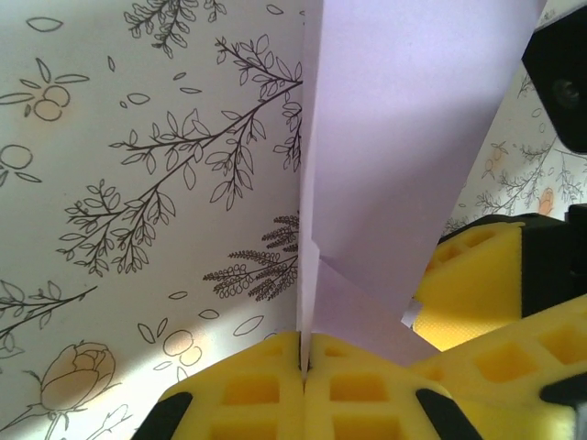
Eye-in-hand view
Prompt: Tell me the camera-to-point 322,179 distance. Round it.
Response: ~11cm

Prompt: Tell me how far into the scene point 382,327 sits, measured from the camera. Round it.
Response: ~11cm

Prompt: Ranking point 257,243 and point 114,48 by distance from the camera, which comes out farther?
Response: point 257,243

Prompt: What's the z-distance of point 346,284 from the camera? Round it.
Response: ~11cm

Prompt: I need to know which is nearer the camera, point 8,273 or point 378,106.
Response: point 8,273

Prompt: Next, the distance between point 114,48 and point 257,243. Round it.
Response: ~7cm

